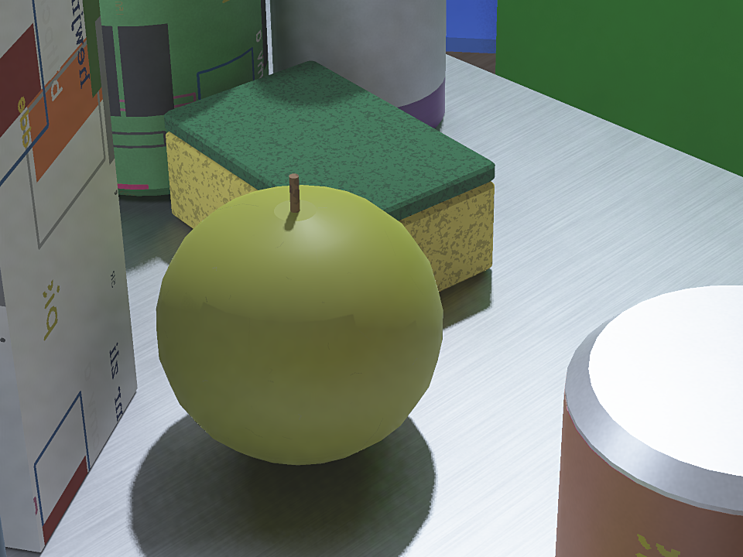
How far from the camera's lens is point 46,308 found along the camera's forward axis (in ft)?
1.503

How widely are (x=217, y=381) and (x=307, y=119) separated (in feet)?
0.471

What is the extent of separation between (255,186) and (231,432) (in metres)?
0.108

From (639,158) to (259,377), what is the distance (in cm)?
22.7

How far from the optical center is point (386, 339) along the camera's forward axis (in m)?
0.468

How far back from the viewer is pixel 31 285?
0.447m

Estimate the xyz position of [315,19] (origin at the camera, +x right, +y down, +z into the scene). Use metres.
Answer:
(-0.019, -0.087, 0.628)

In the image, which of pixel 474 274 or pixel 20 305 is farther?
pixel 474 274

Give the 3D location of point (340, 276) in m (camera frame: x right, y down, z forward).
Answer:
(-0.008, 0.000, 0.465)

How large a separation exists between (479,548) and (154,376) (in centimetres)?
11.8

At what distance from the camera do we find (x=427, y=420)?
52.0 centimetres

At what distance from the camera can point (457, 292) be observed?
57.4 centimetres

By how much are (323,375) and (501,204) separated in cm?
17.2

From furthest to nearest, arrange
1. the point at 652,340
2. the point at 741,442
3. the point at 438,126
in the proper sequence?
the point at 438,126 > the point at 652,340 > the point at 741,442

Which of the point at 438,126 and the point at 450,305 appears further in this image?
the point at 438,126

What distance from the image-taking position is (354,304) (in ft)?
1.522

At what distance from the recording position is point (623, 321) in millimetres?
344

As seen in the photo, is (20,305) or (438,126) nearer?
(20,305)

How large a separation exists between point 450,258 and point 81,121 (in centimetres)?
14.5

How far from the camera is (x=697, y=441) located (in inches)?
12.33

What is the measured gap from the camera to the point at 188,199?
59.9 centimetres

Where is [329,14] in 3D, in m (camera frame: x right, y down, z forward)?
(-0.014, -0.089, 0.624)

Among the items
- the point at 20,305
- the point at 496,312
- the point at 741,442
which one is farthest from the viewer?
the point at 496,312
